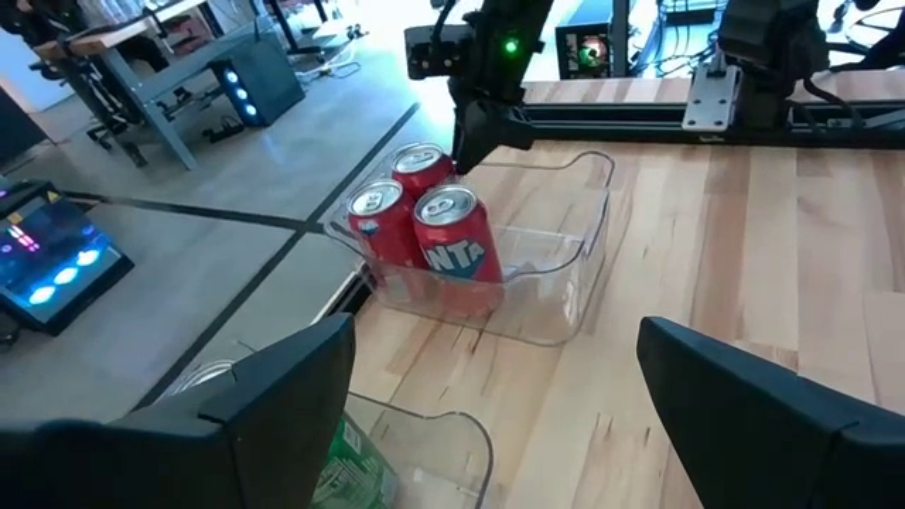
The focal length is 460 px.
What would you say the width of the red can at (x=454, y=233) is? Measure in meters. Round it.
About 0.06 m

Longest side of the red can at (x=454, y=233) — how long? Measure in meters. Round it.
About 0.12 m

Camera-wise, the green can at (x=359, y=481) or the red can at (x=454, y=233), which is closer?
The green can

